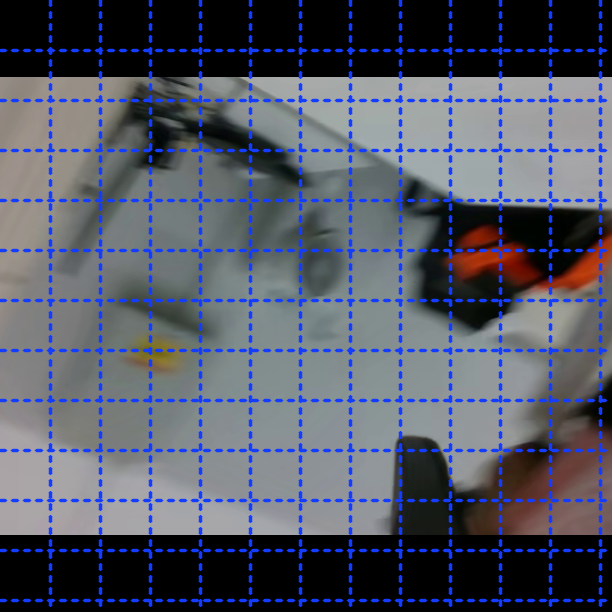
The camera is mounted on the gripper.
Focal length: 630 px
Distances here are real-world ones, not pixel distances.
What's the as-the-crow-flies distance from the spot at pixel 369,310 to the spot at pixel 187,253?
1.04 meters
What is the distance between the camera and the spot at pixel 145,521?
3.53 meters
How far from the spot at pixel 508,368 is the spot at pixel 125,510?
2.32 meters
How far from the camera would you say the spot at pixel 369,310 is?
3.49 meters
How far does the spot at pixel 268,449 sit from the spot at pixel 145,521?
0.79 meters
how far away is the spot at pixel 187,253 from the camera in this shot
3.33 meters
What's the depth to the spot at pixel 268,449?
3.56 meters
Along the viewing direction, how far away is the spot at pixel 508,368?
3.66 meters
